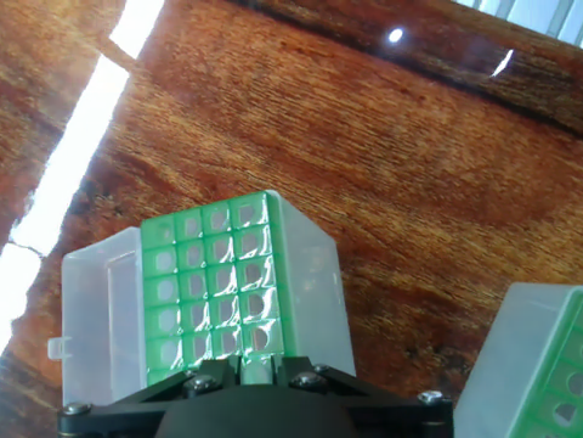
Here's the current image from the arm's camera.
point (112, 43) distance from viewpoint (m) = 0.461
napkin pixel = Napkin not found
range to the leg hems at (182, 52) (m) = Not found
